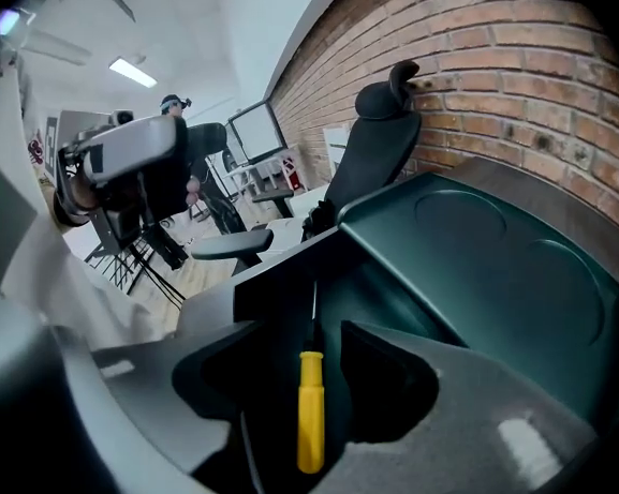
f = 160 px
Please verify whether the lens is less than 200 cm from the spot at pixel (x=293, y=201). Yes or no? yes
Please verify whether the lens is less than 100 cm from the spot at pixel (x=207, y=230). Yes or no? no
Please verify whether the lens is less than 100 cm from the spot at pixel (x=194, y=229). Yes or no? no
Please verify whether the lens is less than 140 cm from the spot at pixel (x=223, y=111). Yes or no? no
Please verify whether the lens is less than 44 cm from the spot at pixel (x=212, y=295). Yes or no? yes
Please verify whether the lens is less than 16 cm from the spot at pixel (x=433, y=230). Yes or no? yes
